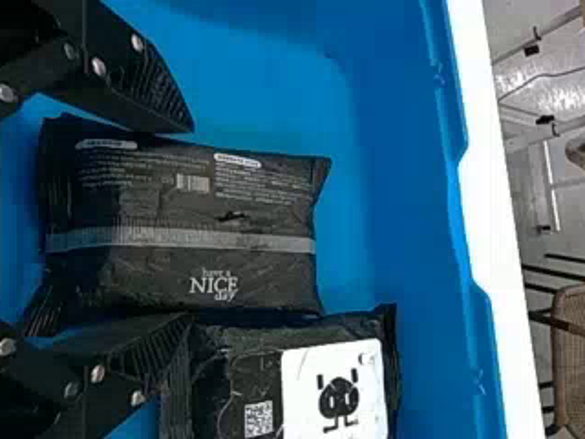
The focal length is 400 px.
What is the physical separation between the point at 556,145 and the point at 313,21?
229.4cm

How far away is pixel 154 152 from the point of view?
0.173 meters

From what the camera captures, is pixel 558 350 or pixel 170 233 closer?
pixel 170 233

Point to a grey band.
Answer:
[165, 240]

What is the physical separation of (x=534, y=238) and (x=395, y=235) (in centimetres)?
193.0

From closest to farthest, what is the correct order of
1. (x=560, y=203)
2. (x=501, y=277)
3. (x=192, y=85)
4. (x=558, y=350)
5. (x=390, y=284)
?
(x=192, y=85), (x=390, y=284), (x=501, y=277), (x=558, y=350), (x=560, y=203)

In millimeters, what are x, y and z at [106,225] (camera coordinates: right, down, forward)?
(-72, 2, 162)

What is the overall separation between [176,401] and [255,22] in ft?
0.704

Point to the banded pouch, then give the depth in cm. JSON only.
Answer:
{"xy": [110, 282], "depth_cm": 15.9}

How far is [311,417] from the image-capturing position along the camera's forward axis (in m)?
0.185

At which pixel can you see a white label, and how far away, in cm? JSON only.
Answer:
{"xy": [366, 403], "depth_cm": 20.5}

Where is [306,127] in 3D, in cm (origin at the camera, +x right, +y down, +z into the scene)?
(1.0, -6.1, 26.3)

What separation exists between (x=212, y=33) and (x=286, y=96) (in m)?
0.056

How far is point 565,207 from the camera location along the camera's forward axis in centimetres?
205.9

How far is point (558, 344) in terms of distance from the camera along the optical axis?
1001mm

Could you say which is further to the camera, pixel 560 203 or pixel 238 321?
pixel 560 203

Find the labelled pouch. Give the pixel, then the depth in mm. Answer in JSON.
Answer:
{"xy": [238, 375], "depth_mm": 168}

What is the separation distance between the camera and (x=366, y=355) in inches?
8.09

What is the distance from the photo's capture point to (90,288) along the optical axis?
16.0 cm

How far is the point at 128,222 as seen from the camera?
0.538 ft

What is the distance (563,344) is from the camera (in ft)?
3.313
